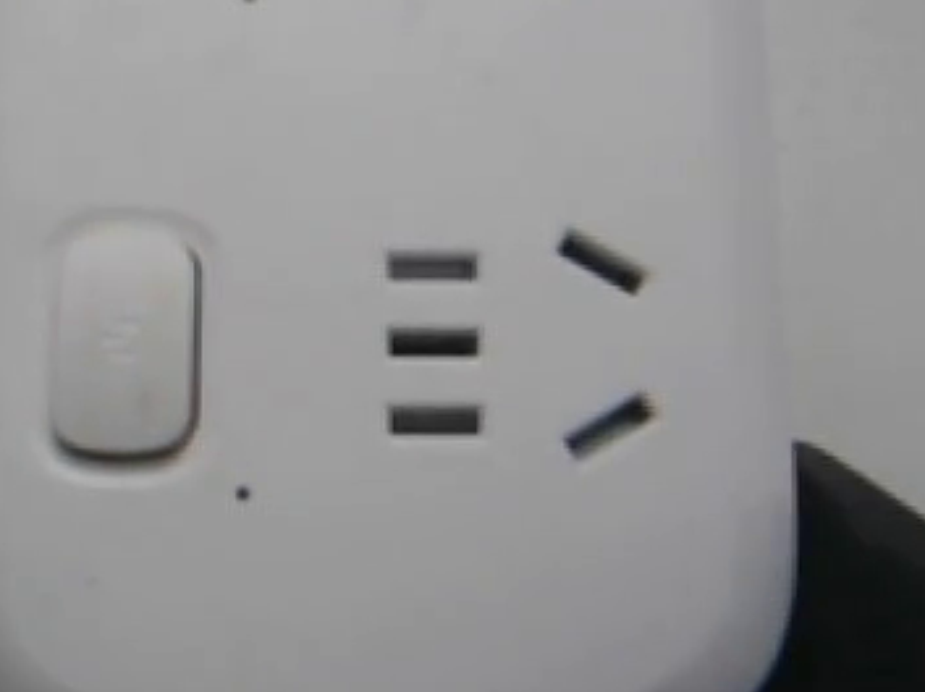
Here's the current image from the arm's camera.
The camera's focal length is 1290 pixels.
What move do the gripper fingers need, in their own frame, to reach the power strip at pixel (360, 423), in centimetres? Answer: 0.1 to the left / 2.7 up / 1.8 back
